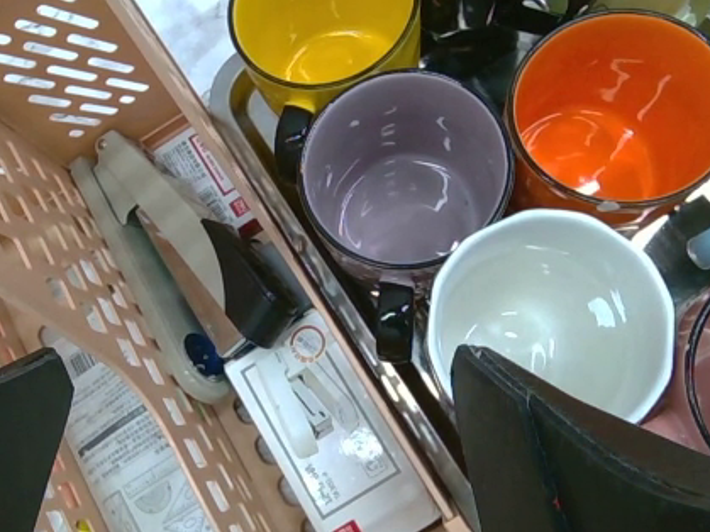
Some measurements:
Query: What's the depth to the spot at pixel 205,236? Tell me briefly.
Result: About 0.314 meters from the camera.
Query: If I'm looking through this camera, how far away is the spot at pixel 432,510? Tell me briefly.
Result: About 0.286 meters from the camera.
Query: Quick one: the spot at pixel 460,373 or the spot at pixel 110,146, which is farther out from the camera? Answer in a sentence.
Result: I think the spot at pixel 110,146.
